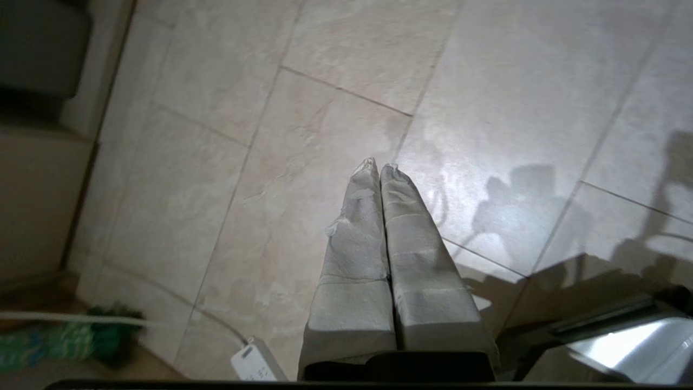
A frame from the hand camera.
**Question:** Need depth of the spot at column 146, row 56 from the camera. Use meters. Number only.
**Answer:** 0.950

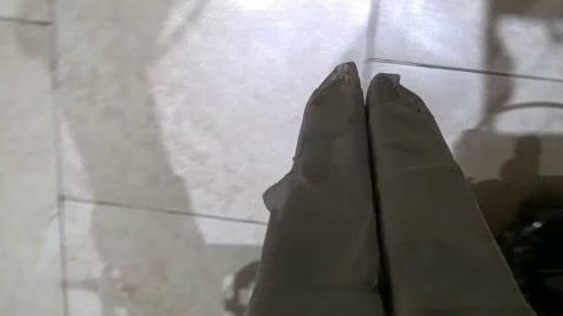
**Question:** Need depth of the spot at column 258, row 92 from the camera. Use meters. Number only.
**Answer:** 0.695

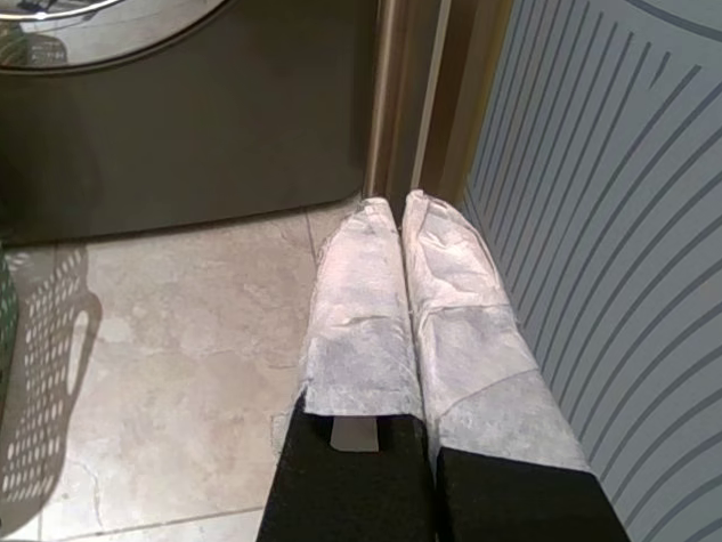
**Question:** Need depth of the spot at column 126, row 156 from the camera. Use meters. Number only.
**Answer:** 0.848

